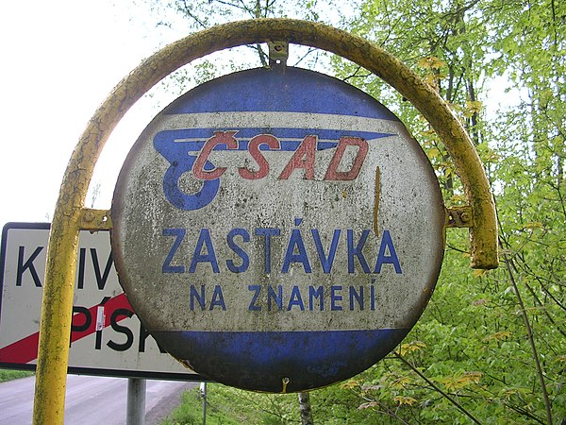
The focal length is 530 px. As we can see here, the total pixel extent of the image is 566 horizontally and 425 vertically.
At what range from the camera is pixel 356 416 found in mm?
5836

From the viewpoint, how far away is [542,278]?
121 inches

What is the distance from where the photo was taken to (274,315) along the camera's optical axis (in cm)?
105

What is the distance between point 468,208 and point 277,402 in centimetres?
661

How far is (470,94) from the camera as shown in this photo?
10.1 metres

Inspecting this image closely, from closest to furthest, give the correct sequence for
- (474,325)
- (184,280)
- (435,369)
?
(184,280)
(435,369)
(474,325)

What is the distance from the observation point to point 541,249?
3195 millimetres

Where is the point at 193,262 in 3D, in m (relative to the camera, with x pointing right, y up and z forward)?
(-0.18, -0.10, 1.06)

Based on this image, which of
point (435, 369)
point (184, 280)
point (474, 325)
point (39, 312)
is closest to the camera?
point (184, 280)

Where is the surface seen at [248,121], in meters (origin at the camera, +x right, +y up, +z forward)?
(-0.07, 0.20, 1.13)

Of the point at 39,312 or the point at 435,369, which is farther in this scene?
the point at 435,369

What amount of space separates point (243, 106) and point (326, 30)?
0.77 ft

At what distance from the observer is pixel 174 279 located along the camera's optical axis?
3.45 feet

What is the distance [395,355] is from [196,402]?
1380cm

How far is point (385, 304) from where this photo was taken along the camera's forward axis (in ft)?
3.46

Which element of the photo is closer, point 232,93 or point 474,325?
point 232,93

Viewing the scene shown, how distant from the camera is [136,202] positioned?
3.54ft

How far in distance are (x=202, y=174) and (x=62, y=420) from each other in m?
0.56

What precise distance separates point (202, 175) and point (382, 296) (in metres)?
0.44

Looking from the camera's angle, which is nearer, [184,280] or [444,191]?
[184,280]

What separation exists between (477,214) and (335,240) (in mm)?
294

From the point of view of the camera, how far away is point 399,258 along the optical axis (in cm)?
107

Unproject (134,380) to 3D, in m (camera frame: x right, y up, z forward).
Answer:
(-0.52, -0.59, 1.86)
